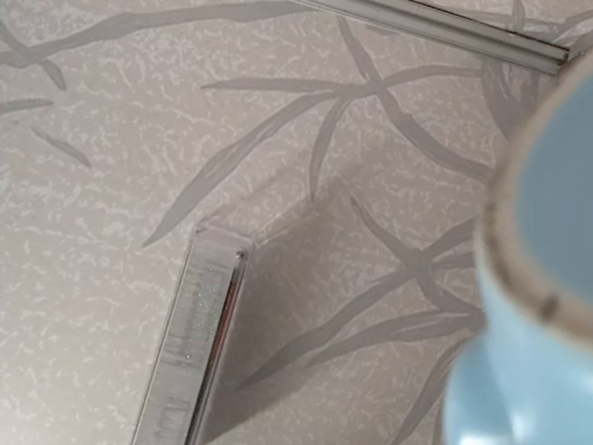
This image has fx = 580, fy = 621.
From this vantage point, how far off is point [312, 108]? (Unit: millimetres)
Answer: 754 mm
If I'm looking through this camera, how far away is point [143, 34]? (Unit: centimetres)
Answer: 76.2 cm
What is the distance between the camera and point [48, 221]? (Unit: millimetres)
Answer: 771 mm
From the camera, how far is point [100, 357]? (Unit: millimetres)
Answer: 771 mm
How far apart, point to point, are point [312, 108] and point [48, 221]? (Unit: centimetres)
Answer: 32.3 cm
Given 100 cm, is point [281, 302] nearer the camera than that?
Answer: yes
